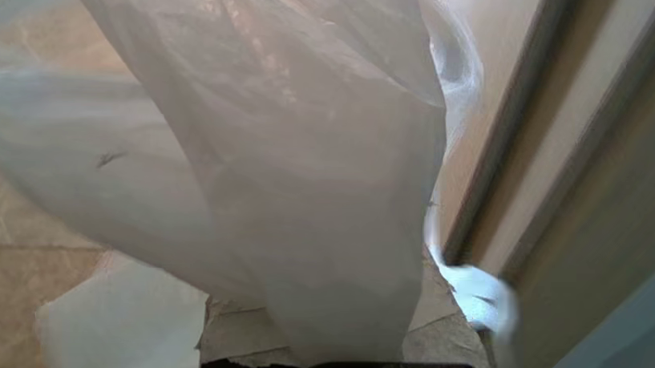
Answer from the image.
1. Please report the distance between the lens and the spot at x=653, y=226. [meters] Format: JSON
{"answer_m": 0.308}
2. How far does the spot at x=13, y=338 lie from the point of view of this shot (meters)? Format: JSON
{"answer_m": 0.730}
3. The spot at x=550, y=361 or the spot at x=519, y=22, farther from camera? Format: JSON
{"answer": "spot at x=550, y=361"}
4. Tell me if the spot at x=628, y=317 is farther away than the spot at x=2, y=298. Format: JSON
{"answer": false}
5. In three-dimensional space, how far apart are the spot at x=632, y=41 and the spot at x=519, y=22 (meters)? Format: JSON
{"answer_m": 0.085}
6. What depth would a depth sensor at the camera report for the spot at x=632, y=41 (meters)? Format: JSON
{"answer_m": 0.226}
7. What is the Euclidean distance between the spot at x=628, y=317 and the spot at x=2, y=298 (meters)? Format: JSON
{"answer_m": 0.813}
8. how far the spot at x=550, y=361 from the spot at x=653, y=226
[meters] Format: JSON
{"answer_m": 0.220}
